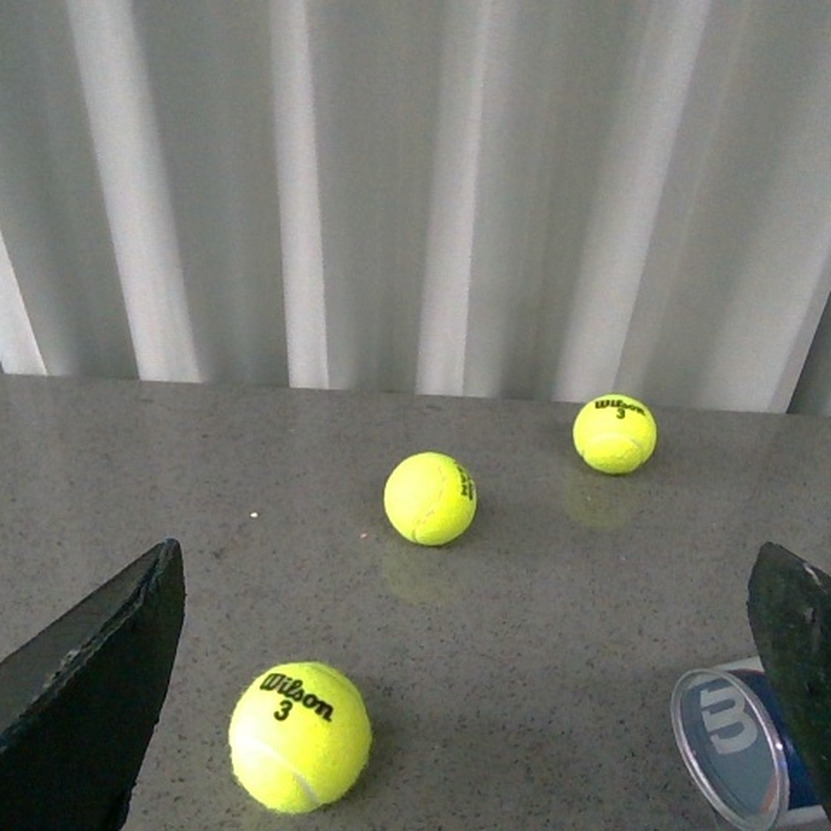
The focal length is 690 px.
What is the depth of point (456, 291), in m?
0.651
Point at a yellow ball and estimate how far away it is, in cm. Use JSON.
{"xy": [300, 727], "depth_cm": 31.5}
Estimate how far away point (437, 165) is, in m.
0.597
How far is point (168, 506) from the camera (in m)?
0.533
